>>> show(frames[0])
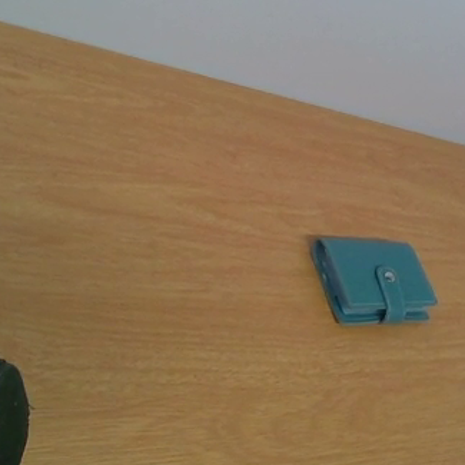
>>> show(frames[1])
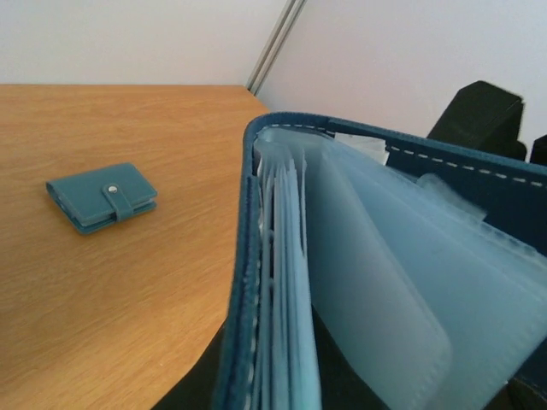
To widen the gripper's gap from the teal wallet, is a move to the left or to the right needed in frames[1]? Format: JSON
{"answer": "right"}
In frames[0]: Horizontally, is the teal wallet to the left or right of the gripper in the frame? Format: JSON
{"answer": "right"}
